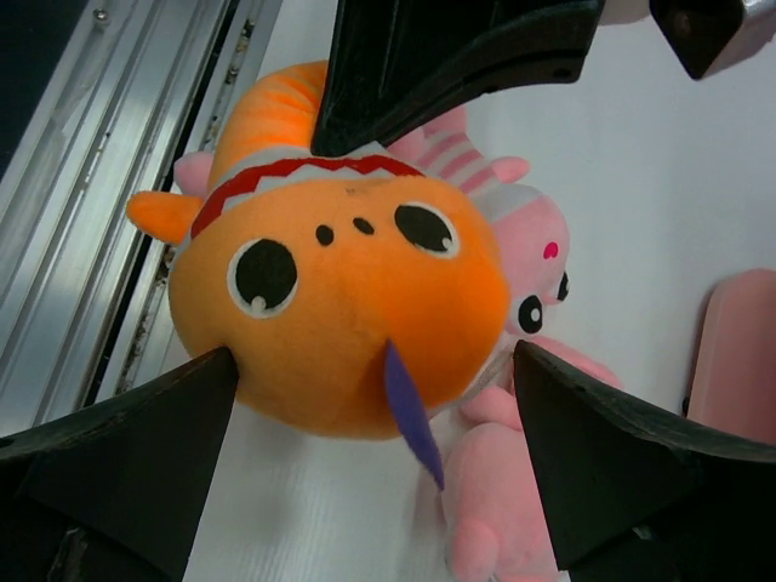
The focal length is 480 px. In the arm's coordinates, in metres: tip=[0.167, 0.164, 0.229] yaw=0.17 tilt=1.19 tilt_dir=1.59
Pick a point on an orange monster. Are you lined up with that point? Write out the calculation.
Orange monster: at (348, 281)
Where the gripper would land if lowered vertically: (373, 356)
Gap right in the picture ≈ -0.012 m
Gap up in the picture ≈ 0.018 m
Picture right, in the arm's axes = (cos(yaw), sin(yaw)) = (cos(0.17), sin(0.17)) = (0.986, 0.169)
Picture up, in the arm's axes = (-sin(yaw), cos(yaw)) = (-0.169, 0.986)
Move = gap right × picture right + gap up × picture up = -0.012 × (0.986, 0.169) + 0.018 × (-0.169, 0.986) = (-0.015, 0.016) m
New position = tip + move = (0.167, 0.164) + (-0.015, 0.016) = (0.152, 0.180) m
Distance to move = √((-0.015)² + 0.016²) = 0.022 m
Lined up (within 0.02 m)? 0.022 ≥ 0.02, so no
